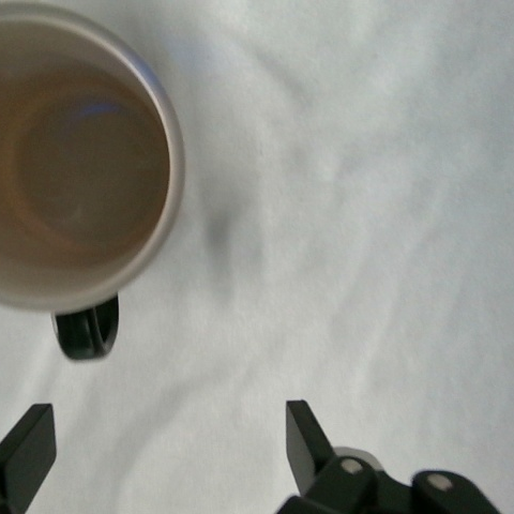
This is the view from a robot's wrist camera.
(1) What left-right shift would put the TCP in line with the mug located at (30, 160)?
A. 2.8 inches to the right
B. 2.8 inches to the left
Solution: B.
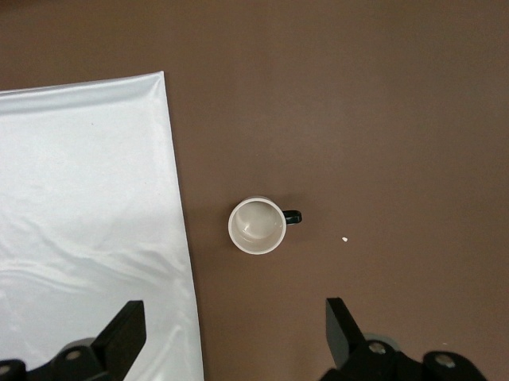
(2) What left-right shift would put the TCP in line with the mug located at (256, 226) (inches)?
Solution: 0.6 inches to the right
